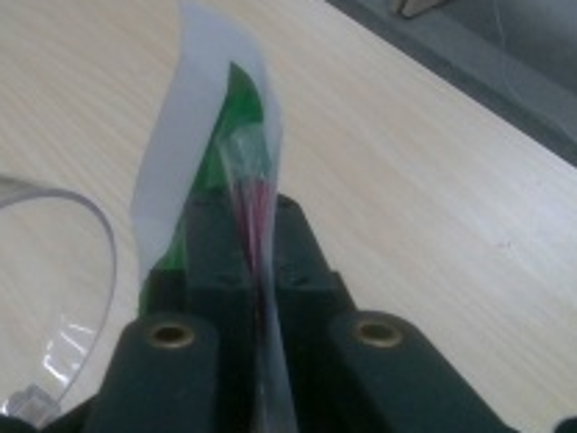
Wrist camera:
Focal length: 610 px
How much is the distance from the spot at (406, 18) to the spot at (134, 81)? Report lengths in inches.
I get 60.3 in.
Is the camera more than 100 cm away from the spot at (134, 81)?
No
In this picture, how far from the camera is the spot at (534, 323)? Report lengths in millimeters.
Roughly 372 mm from the viewpoint.
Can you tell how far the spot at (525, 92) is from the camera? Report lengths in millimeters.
Looks like 1703 mm.
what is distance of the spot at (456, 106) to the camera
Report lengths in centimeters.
The depth is 48.6 cm.
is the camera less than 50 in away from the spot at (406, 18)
No
